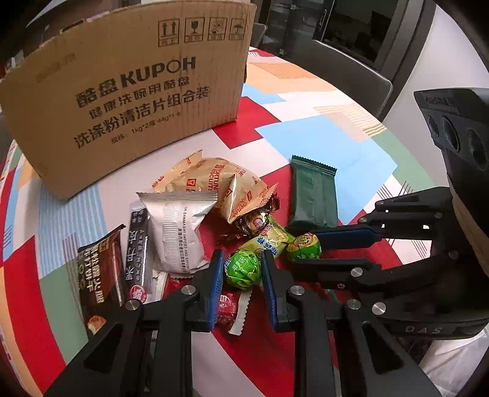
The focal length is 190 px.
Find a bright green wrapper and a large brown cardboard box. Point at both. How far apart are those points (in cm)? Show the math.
Bright green wrapper: at (241, 267), depth ≈ 10.7 cm
Large brown cardboard box: at (130, 81), depth ≈ 10.0 cm
Difference in the image plane ≈ 15.7 cm
Depth difference = 10.7 − 10.0 = 0.7 cm
Total distance = √(difference in the image plane² + depth difference²) = √(15.7² + 0.7²) = 15.7 cm
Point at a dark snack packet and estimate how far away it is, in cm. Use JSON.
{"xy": [313, 194], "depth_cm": 16.1}
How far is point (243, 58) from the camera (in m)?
0.143
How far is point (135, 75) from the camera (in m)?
0.099
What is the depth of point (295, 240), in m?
0.129
